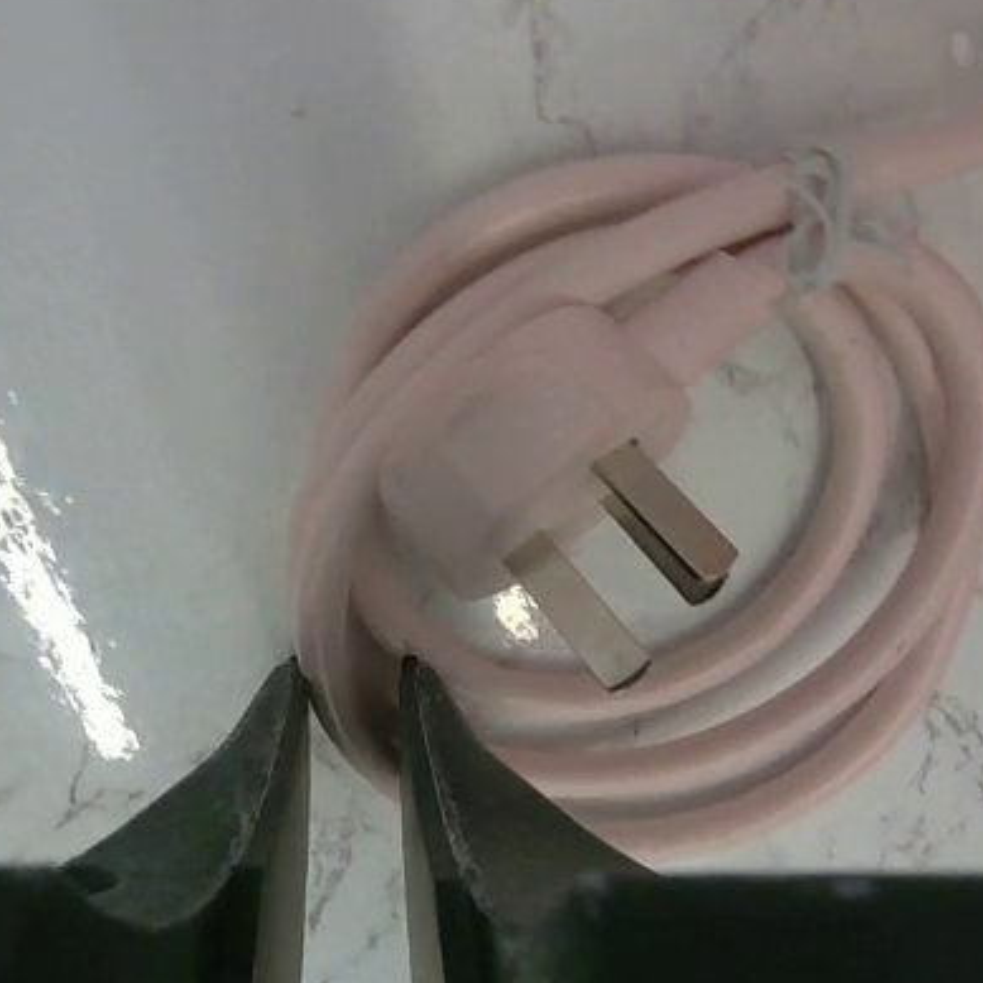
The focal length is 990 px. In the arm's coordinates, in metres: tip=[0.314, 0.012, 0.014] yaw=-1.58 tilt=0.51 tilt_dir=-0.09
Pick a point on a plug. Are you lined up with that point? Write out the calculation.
Plug: pixel (542, 446)
Where the gripper would land: (354, 688)
Error right in the image ≈ 0.021 m
Error up in the image ≈ 0.043 m
Image right, in the arm's axes = (cos(yaw), sin(yaw)) = (cos(-1.58), sin(-1.58)) = (-0.009, -1.000)
Image up, in the arm's axes = (-sin(yaw), cos(yaw)) = (1.000, -0.009)
Move = error right · image right + error up · image up = 0.021 · (-0.009, -1.000) + 0.043 · (1.000, -0.009) = (0.043, -0.021) m
New position = tip + move = (0.314, 0.012) + (0.043, -0.021) = (0.357, -0.009) m
Distance to move = √(0.043² + (-0.021)²) = 0.048 m
Lined up (within 0.02 m)? 0.048 ≥ 0.02, so no
